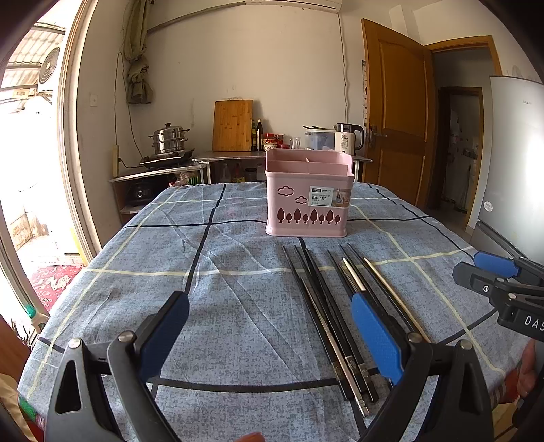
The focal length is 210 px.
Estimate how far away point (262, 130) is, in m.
1.51
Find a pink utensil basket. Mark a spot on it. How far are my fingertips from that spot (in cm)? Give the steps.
Where the fingertips would meet: at (268, 288), depth ≈ 13.1 cm
Pink utensil basket: at (308, 184), depth ≈ 31.5 cm
Forward = object depth − fingertip depth = 31.5 − 13.1 = 18.4 cm
Right of the fingertips ≈ 6.2 cm
Down from the fingertips ≈ -11.1 cm
Distance = √(forward² + right² + down²) = √(18.4² + 6.2² + (-11.1)²) = 22.4 cm
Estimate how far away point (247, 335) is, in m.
0.18
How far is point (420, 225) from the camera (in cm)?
38.4
